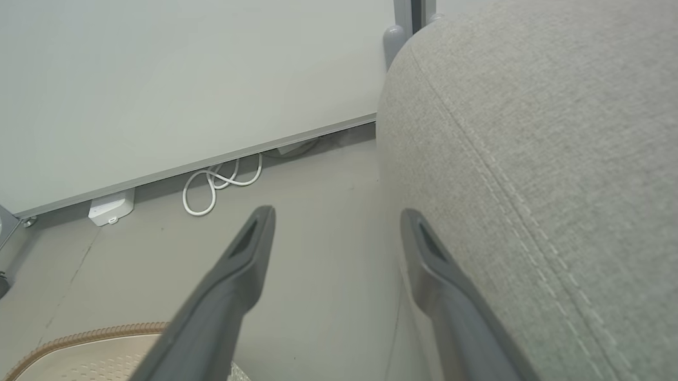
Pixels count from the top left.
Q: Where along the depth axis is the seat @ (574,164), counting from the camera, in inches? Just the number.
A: 5.1
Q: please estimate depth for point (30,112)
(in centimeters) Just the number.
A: 57.3
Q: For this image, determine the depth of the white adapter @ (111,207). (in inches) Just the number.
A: 29.2
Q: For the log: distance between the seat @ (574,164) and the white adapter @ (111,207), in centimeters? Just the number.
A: 88.7
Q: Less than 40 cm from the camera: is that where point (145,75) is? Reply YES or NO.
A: NO.
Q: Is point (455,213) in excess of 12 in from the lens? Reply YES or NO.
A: NO.
